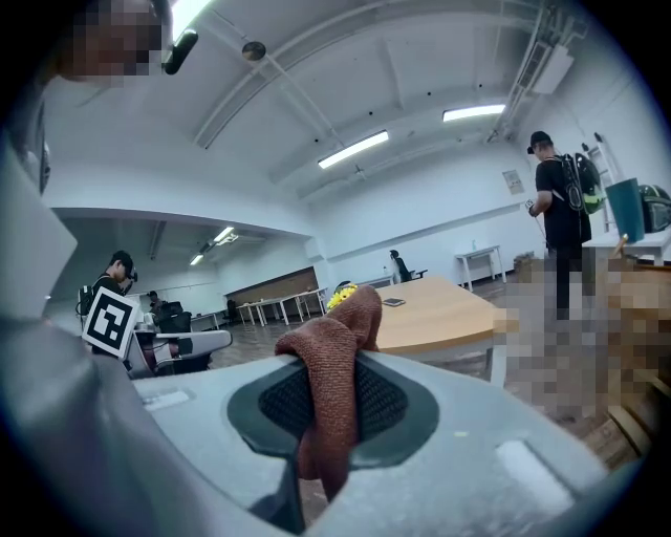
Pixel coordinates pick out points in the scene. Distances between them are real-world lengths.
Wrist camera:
Q: Give an estimate of the distance between point (x=268, y=270) and point (x=442, y=176). A rough figure will do. Reply in plain English.
A: Measured in 3D, the distance from point (x=268, y=270) to point (x=442, y=176) is 18 ft.
Q: Would you say point (x=434, y=202) or point (x=268, y=270) is farther from the camera? Reply in plain English.
A: Comparing how far point (x=434, y=202) and point (x=268, y=270) are from the camera, the farther is point (x=268, y=270).
Q: Depth reading at point (x=442, y=176)? A rough figure will do. Reply in plain English.
A: The distance between the camera and point (x=442, y=176) comes out to 9 ft.
Q: Quick one: depth of point (x=478, y=219)? A rough figure will do. Reply in plain English.
A: The camera is separated from point (x=478, y=219) by 9 ft.
Q: So how far is point (x=404, y=264) from point (x=226, y=240)? A rough figure will do. Reply in plain English.
A: The actual distance between point (x=404, y=264) and point (x=226, y=240) is close to 15 ft.
Q: depth from camera for point (x=404, y=264)
A rough figure will do. Reply in plain English.
A: Relative to the camera, point (x=404, y=264) sits at a depth of 9 ft.
Q: I need the depth offset of point (x=226, y=240) relative to point (x=454, y=187), please. A rough figure will do. Reply in plain English.
A: Depth-wise, point (x=226, y=240) exceeds point (x=454, y=187) by 4 ft.
